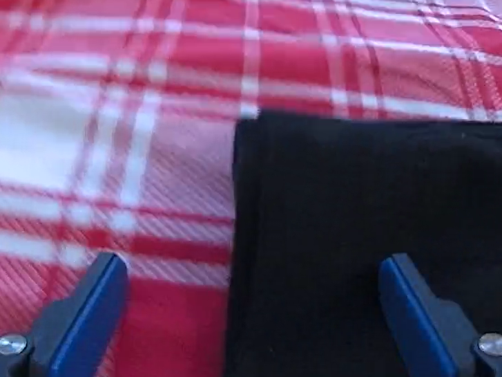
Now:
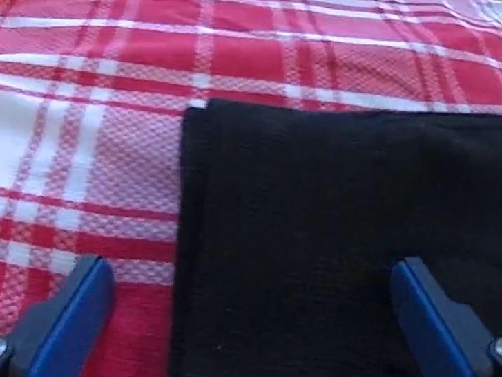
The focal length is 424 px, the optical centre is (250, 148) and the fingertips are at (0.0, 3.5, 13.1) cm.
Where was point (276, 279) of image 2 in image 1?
[324, 285]
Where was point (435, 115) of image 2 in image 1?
[476, 125]
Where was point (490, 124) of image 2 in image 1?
out of view
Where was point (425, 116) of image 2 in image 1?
[467, 126]
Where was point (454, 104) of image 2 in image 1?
[494, 111]
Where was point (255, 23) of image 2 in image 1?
[299, 26]
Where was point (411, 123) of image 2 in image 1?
[453, 134]
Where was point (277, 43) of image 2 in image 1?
[323, 47]
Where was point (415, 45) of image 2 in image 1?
[455, 50]
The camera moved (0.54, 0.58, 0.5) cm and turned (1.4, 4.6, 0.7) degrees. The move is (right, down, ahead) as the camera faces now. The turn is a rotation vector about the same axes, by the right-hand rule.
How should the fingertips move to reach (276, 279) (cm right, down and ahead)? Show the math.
In image 1: (324, 285)
Lens distortion: too large to triangulate
Estimated depth ≈ 10.8 cm
Right of the camera ≈ 0.7 cm
Down from the camera ≈ 3.5 cm
Offset = (right, down, depth) − fingertips = (0.7, 3.5, 10.8) − (0.0, 3.5, 13.1) = (0.7, 0.0, -2.3) cm
Would the fingertips close on that exact spot? yes
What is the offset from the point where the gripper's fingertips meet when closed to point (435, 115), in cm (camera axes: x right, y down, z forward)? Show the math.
In image 1: (476, 125)
Lens distortion: too large to triangulate
Estimated depth ≈ 15.5 cm
Right of the camera ≈ 7.3 cm
Down from the camera ≈ -1.3 cm
Offset = (right, down, depth) − fingertips = (7.3, -1.3, 15.5) − (0.0, 3.5, 13.1) = (7.3, -4.8, 2.4) cm
Would the fingertips close on that exact spot? no
